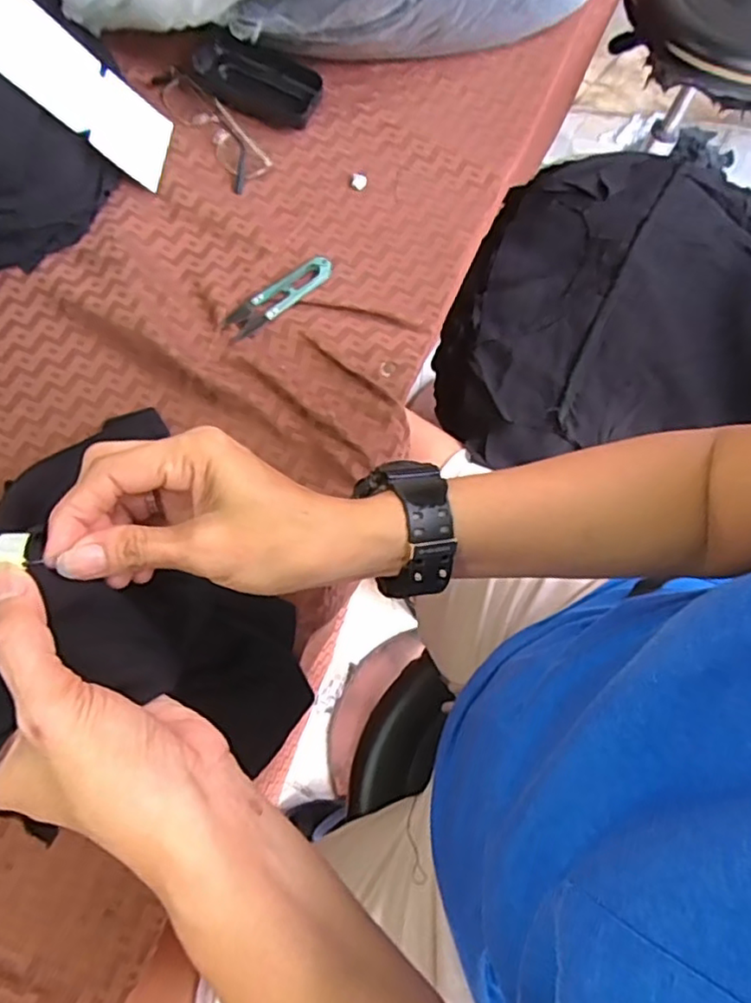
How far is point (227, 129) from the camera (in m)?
0.52
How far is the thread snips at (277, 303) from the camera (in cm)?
49.1
